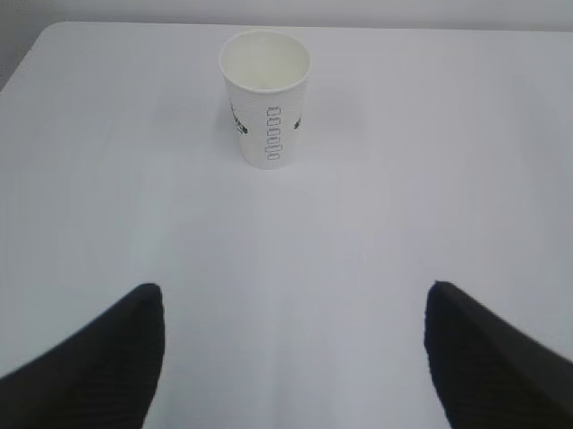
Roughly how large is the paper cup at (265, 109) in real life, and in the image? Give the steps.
Physical span ≈ 13.4 cm
Edge pixels: (265, 30), (265, 168)
Span in pixels = 168 - 30 = 138 px
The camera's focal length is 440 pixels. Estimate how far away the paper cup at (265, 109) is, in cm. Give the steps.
Distance = focal length · physical span / span in pixels = 440 · 13.4 / 138 = 42.7 cm
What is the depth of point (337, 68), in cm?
57.1
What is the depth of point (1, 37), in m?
0.667
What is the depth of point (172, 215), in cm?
42.6
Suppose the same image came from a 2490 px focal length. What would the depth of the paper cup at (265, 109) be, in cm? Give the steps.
Distance = focal length · physical span / span in pixels = 2490 · 13.4 / 138 = 241.8 cm
